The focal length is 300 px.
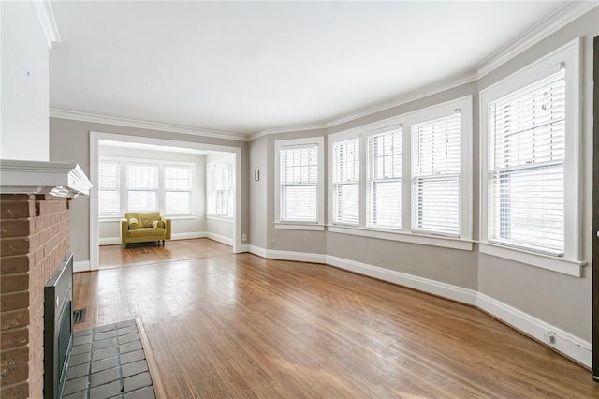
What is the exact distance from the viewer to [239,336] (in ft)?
8.55

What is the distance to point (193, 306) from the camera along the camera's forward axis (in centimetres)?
333

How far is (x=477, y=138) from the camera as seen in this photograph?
10.6 feet

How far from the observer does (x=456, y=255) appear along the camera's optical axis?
3.47 m

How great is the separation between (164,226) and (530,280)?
7458 mm

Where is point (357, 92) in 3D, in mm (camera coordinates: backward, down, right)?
(-3916, -1419, 775)

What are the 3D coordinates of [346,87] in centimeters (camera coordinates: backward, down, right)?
(-375, -142, 60)

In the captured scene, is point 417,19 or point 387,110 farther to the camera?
point 387,110

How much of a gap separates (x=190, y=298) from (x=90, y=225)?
2.56 m

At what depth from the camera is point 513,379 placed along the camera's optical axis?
198cm

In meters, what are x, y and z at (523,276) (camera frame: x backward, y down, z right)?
(-2.68, 0.70, 2.03)

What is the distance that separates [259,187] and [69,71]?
11.7ft

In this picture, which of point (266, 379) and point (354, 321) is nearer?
point (266, 379)

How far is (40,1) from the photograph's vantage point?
6.77ft

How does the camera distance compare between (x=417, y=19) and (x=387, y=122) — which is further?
(x=387, y=122)

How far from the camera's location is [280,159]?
5.84m

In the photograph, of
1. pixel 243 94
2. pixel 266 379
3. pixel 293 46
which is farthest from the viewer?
pixel 243 94

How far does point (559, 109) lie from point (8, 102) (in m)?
3.66

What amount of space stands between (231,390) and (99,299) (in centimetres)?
260

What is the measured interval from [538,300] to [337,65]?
2861 mm

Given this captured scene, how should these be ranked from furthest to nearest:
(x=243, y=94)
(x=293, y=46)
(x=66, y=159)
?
(x=66, y=159) → (x=243, y=94) → (x=293, y=46)

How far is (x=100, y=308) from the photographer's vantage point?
3277 mm

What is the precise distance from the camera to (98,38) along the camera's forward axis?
260cm
